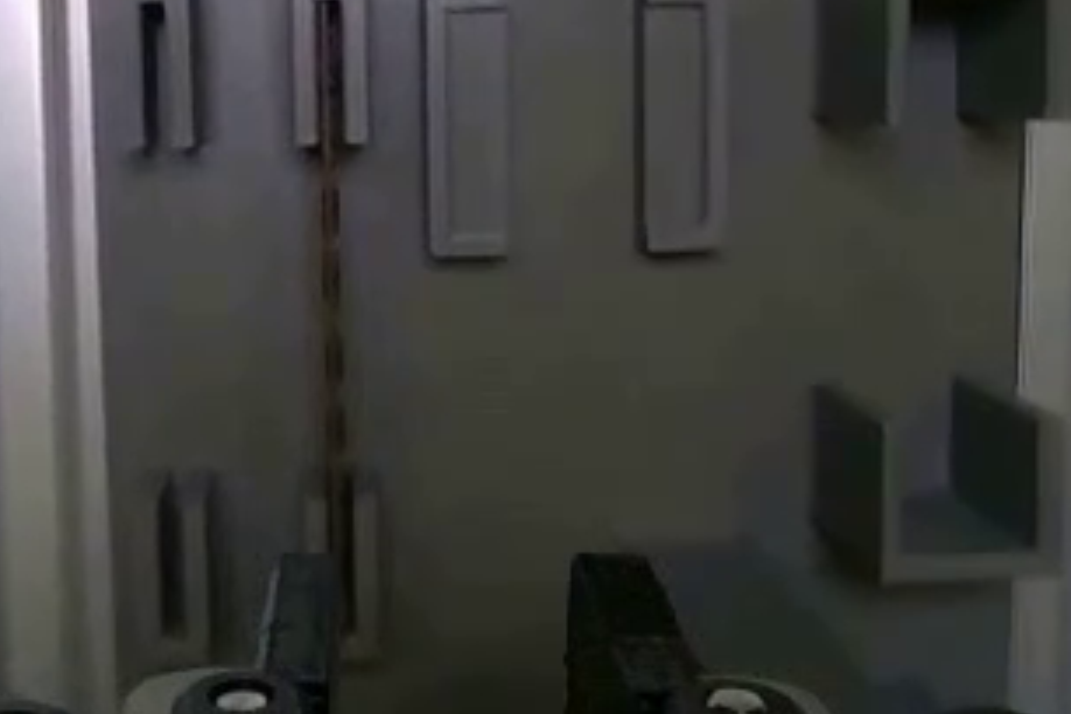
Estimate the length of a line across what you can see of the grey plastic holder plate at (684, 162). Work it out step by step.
Physical size ≈ 20.6 cm
Edges: (106, 387), (1013, 367)
Size in pixels = √((1013 − 106)² + (387 − 367)²) = 907 px
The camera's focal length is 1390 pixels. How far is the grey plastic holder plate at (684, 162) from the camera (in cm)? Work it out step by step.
Depth = focal length × physical size ÷ size in pixels = 1390 × 20.6 ÷ 907 = 31.6 cm
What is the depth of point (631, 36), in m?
0.303
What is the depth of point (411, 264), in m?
0.306
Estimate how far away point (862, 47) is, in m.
0.281
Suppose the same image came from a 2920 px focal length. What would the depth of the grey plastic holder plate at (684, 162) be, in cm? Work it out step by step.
Depth = focal length × physical size ÷ size in pixels = 2920 × 20.6 ÷ 907 = 66.3 cm
